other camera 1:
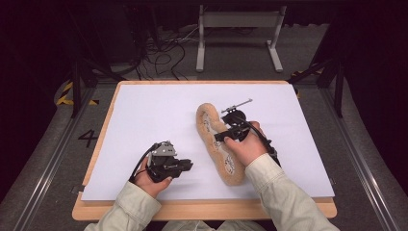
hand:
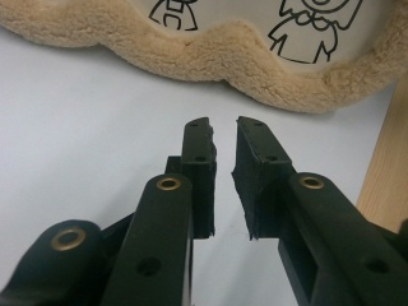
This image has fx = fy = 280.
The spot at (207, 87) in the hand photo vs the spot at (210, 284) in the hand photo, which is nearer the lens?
The spot at (210, 284) in the hand photo.
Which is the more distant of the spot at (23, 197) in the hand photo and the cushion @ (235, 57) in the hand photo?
The cushion @ (235, 57) in the hand photo.
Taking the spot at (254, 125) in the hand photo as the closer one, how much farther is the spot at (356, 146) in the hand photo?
10.0cm.
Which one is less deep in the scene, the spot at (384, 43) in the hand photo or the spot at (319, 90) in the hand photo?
The spot at (384, 43) in the hand photo.
